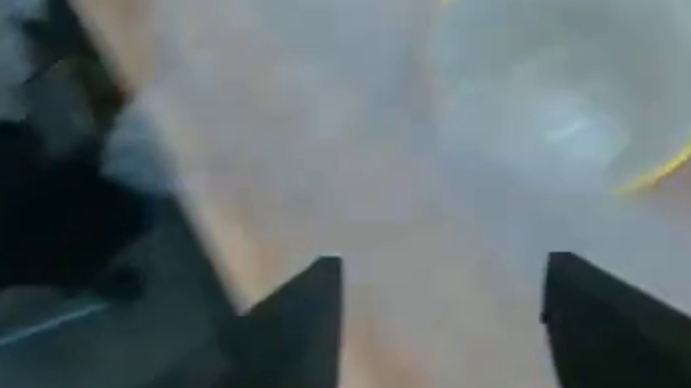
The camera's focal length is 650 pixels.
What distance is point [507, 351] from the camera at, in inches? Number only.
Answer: 11.5
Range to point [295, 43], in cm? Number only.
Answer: 32.6
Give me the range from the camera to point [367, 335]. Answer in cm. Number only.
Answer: 30.9
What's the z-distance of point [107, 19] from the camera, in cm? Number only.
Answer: 35.5
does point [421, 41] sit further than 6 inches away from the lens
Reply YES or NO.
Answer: YES.
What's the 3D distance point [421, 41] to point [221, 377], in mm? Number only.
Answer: 264
